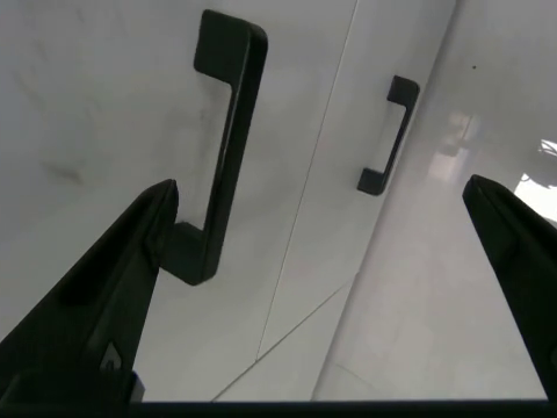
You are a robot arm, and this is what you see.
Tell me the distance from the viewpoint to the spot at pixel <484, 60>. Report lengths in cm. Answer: 44.7 centimeters
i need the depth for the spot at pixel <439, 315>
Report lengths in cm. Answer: 51.6 centimeters
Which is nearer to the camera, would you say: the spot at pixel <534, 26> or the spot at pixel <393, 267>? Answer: the spot at pixel <534, 26>
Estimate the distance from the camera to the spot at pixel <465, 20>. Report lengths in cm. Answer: 45.2 centimeters
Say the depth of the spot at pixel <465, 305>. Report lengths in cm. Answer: 49.4 centimeters
